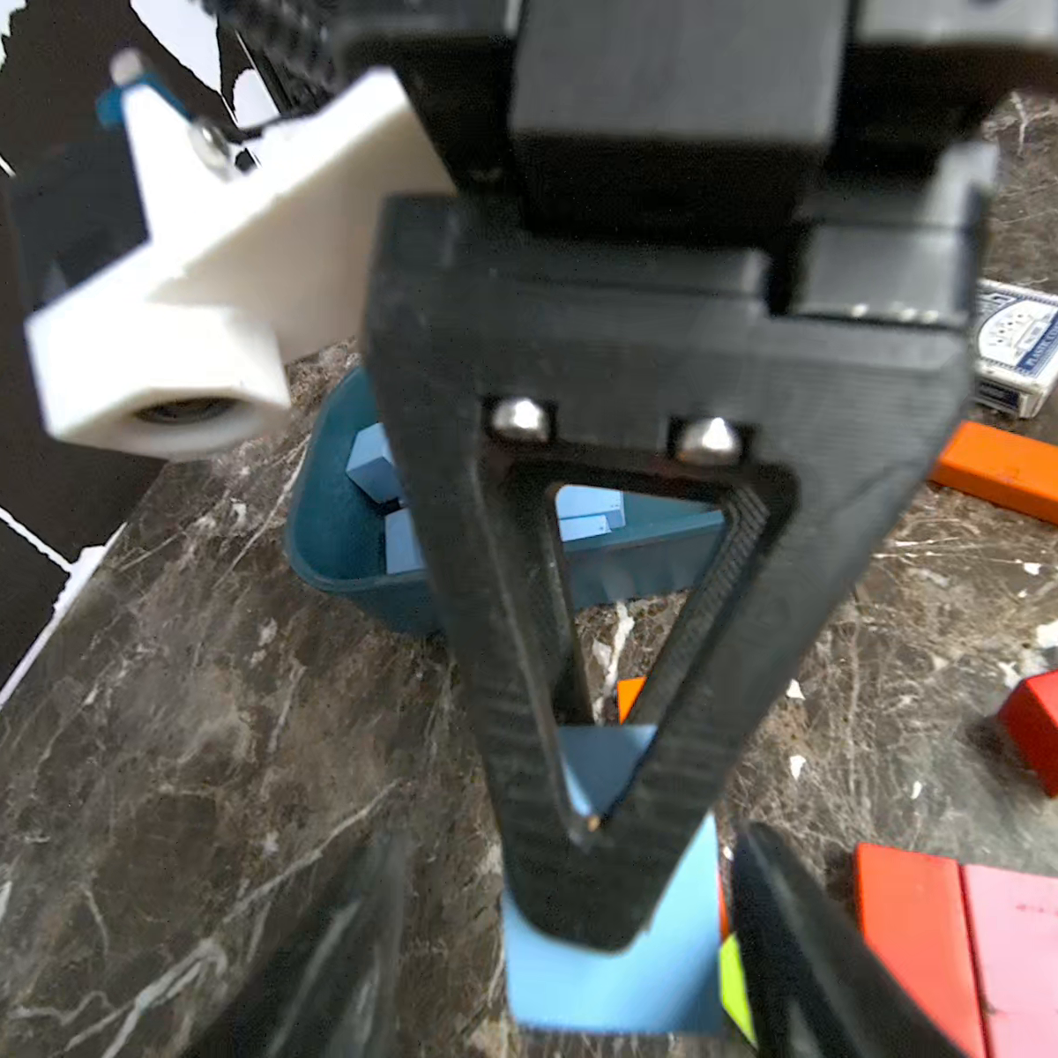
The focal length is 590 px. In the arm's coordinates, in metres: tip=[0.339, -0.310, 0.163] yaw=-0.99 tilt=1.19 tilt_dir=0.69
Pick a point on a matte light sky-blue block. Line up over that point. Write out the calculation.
Matte light sky-blue block: pixel (652, 986)
Going straight down, the gripper lands at: (559, 848)
Offset right in the picture ≈ 0.014 m
Offset up in the picture ≈ -0.017 m
Picture right, in the arm's axes = (cos(yaw), sin(yaw)) = (cos(-0.99), sin(-0.99)) = (0.549, -0.836)
Picture up, in the arm's axes = (-sin(yaw), cos(yaw)) = (0.836, 0.549)
Move = offset right · picture right + offset up · picture up = 0.014 · (0.549, -0.836) + (-0.017) · (0.836, 0.549) = (-0.007, -0.021) m
Target = tip + move = (0.339, -0.310) + (-0.007, -0.021) = (0.332, -0.331) m
Distance to move = √((-0.007)² + (-0.021)²) = 0.022 m
Lined up before the move (within 0.02 m)? 0.022 ≥ 0.02, so no
